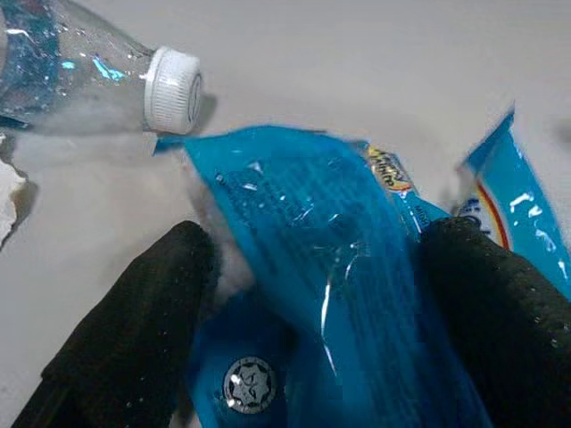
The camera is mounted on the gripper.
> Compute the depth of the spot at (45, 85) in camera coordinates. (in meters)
about 0.118 m
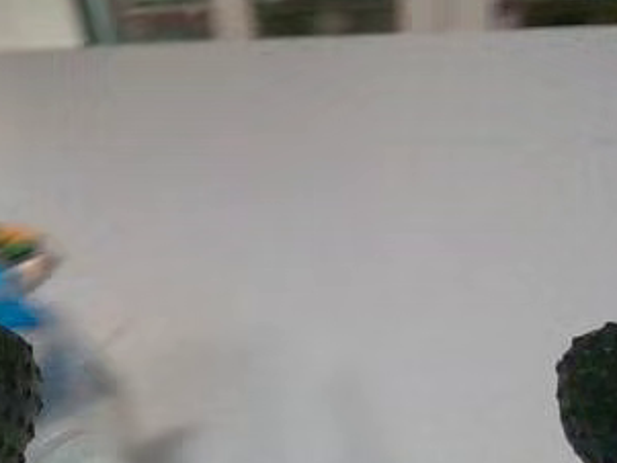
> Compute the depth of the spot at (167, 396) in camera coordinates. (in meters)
about 0.324 m
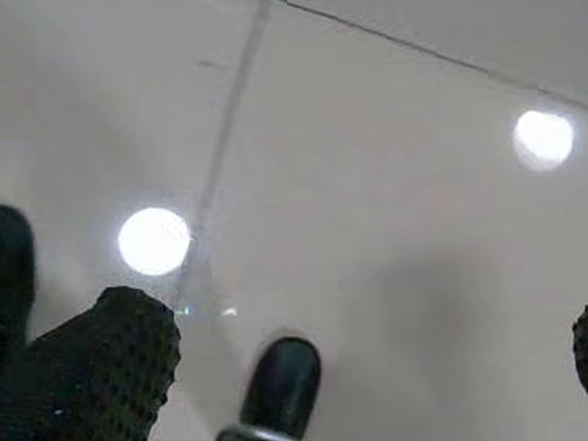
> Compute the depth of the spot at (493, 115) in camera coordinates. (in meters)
about 0.642 m
